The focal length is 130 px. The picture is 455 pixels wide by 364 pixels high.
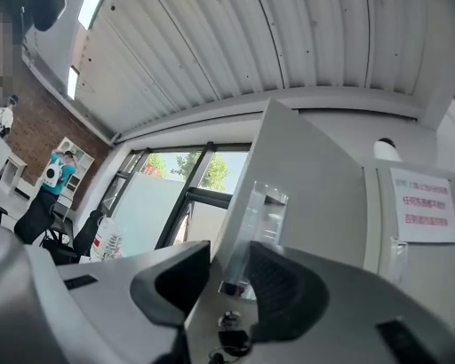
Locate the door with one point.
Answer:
[316, 180]

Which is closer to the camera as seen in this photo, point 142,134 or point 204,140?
point 204,140

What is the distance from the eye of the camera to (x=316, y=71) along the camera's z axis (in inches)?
30.57

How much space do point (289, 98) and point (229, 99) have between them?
641 millimetres

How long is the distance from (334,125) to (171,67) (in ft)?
5.519

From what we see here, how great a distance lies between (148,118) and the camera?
2109 millimetres

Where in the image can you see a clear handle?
(260,214)

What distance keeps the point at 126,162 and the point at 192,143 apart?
7.674 ft

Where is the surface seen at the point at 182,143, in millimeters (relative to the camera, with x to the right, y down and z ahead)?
(-670, -573, 1897)

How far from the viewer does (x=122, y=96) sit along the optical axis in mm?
1740

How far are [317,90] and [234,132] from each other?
0.871 m

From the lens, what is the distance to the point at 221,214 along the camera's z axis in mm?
1230

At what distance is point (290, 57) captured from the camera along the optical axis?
0.766 meters

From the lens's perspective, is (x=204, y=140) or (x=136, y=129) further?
(x=136, y=129)

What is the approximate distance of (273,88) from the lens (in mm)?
1065

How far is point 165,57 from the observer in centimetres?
101.7

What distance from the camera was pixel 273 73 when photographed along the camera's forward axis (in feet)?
3.099

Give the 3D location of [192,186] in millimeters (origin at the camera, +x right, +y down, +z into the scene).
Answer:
(-378, 54, 1422)

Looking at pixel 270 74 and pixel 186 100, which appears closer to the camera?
pixel 270 74
